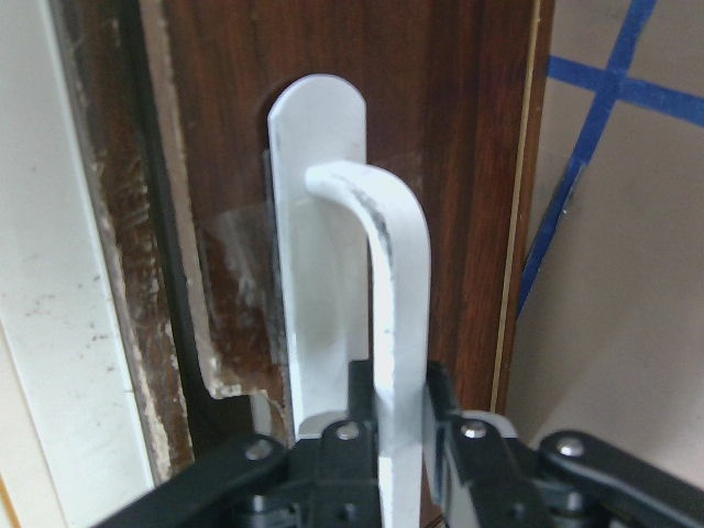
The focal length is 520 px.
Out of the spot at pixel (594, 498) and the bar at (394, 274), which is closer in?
the spot at pixel (594, 498)
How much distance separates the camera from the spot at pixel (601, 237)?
9.7 in
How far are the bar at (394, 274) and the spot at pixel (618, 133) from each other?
6.4 in
